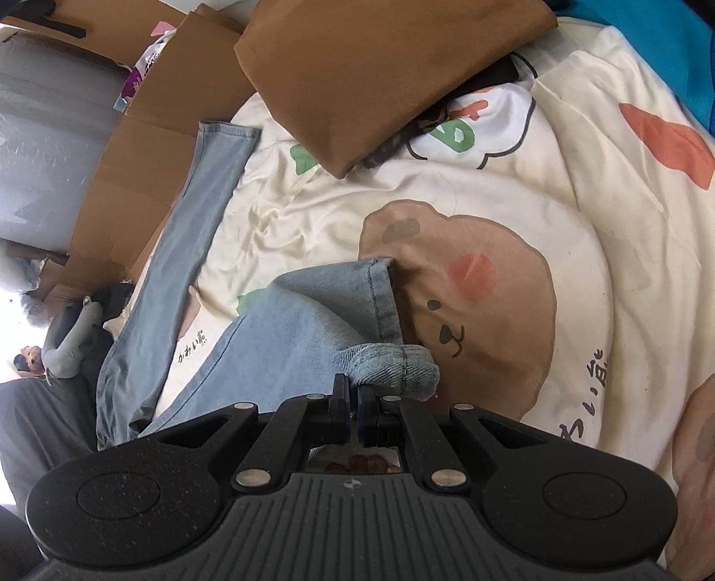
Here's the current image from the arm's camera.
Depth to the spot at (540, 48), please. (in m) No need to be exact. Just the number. 0.21
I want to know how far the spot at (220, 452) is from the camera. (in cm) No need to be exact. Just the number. 6
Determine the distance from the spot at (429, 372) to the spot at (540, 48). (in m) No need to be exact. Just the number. 0.31
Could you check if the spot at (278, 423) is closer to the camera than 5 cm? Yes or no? no
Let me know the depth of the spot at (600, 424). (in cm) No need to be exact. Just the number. 15
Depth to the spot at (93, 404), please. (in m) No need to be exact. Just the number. 0.64
